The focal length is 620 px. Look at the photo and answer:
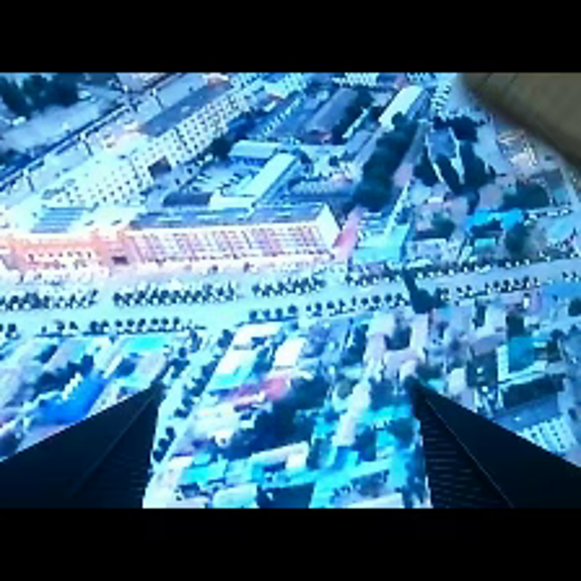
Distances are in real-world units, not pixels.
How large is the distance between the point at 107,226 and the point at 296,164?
95mm

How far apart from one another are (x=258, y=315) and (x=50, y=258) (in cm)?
9.4

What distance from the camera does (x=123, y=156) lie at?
290mm

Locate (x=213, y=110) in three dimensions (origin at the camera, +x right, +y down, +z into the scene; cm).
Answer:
(-2.8, -9.3, 30.7)

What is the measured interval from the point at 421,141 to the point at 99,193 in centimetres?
15.9

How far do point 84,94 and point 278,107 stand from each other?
9.3cm

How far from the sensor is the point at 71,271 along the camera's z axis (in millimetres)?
273

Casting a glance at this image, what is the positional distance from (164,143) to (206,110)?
0.029m

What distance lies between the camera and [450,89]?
324 mm

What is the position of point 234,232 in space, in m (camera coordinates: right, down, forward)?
(-0.017, -0.031, 0.287)

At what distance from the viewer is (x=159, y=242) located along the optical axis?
0.923ft

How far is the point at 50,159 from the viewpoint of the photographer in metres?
0.283

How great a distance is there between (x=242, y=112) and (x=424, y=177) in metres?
0.095

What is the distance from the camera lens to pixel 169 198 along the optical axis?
0.944ft

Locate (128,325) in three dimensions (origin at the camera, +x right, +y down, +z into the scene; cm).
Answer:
(-6.1, 1.1, 26.9)

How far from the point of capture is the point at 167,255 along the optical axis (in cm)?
28.0

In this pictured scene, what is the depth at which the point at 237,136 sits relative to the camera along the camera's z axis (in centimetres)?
30.5

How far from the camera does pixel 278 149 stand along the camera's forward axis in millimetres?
304
